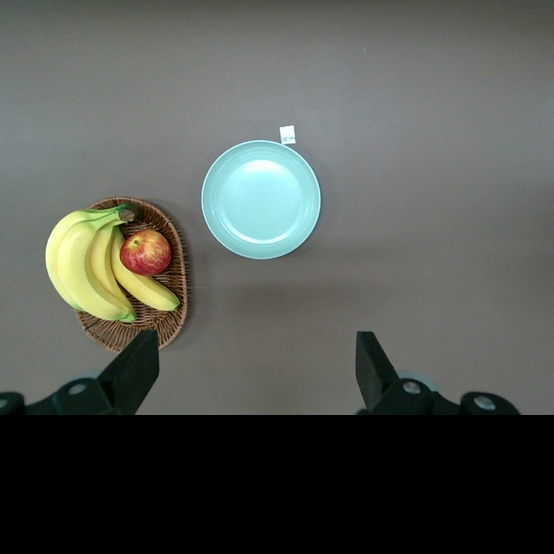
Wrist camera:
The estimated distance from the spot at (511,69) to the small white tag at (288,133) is 37.1cm.
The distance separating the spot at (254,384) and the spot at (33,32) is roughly 73.6cm.
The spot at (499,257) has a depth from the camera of 56.5cm.
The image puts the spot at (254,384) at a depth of 61.5cm.
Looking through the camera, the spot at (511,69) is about 53.4cm away.
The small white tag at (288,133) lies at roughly 56.4cm from the camera.
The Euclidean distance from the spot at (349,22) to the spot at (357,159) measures 22.3cm.
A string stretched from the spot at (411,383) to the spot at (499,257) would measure 56.7cm.
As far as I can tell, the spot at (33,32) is 57.7cm from the camera.
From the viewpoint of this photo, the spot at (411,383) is 10.6cm away.
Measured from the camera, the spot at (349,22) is 54.1cm away.
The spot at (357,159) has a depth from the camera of 56.2cm.
